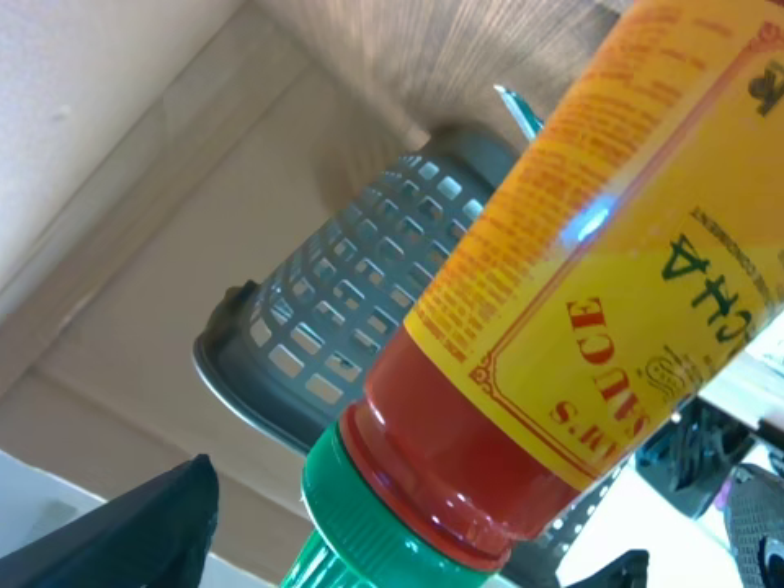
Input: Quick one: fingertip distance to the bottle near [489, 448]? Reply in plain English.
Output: 1.0 centimeters.
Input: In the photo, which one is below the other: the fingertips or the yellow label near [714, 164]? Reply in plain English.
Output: The fingertips appear below the yellow label near [714, 164] in the photo.
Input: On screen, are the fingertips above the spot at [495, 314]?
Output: No.
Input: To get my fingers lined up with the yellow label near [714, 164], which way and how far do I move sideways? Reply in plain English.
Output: Looks like 3.8 centimeters to the right.
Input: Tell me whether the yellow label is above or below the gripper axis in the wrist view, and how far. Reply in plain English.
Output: Around 5.5 centimeters up, I think.
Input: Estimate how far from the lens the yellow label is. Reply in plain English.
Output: That's 8.3 centimeters.
